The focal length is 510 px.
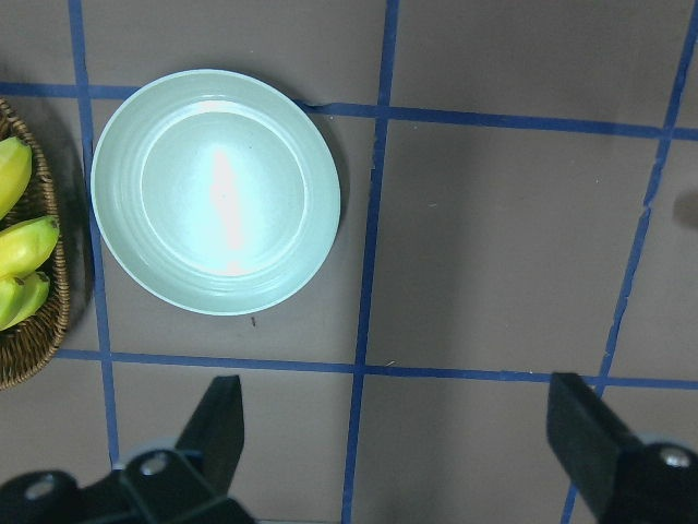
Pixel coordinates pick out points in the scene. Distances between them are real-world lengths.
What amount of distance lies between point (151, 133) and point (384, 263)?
21.9cm

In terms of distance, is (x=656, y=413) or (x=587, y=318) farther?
(x=656, y=413)

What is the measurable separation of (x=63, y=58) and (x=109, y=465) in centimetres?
38.7

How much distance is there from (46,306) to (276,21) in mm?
303

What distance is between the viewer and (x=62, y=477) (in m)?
0.097

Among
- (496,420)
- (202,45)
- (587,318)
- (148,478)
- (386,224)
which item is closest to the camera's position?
(148,478)

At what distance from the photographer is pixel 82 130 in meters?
0.411

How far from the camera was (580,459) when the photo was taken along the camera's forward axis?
0.123 m

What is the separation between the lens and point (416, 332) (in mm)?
478

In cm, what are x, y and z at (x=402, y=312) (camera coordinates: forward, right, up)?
(47.1, 4.2, -4.8)

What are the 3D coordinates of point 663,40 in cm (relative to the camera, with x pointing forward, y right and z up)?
(40.1, 24.2, 17.4)

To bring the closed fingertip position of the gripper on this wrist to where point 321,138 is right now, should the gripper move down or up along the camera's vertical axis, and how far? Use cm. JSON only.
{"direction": "up", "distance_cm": 13.3}

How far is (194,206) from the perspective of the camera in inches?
16.76

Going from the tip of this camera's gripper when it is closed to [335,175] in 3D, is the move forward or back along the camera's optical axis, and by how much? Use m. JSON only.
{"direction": "forward", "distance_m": 0.247}

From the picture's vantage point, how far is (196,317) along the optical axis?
1.531 feet

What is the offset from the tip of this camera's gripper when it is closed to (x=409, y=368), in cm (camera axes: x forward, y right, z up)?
(33.1, 3.8, -6.5)

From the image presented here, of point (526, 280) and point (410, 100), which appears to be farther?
point (526, 280)

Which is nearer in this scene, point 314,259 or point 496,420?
point 314,259

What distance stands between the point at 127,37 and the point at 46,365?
30.6cm

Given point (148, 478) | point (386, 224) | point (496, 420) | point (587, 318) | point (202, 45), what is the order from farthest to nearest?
point (496, 420), point (587, 318), point (386, 224), point (202, 45), point (148, 478)

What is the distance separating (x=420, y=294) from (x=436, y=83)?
18.2 cm

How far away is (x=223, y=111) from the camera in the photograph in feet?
1.314

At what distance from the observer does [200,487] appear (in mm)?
90

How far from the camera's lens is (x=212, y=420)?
0.385ft

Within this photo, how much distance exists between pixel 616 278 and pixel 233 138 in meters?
0.360

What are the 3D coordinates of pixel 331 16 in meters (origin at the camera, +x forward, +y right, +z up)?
(0.388, -0.020, 0.186)

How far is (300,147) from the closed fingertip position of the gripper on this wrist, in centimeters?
28.5
